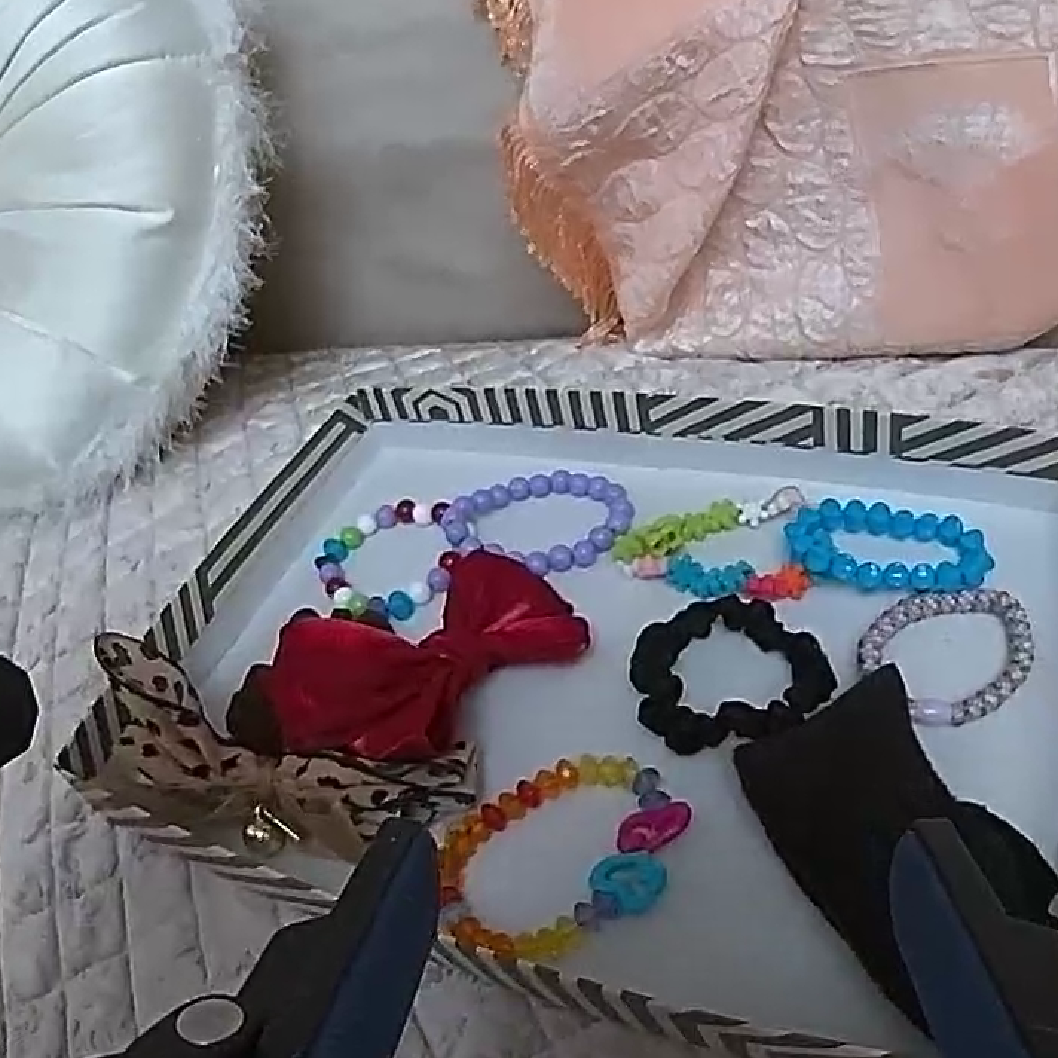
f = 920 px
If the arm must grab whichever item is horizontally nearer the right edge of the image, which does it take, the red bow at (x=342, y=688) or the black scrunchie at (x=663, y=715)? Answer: the black scrunchie
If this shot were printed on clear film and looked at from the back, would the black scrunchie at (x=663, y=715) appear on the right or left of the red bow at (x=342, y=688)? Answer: left
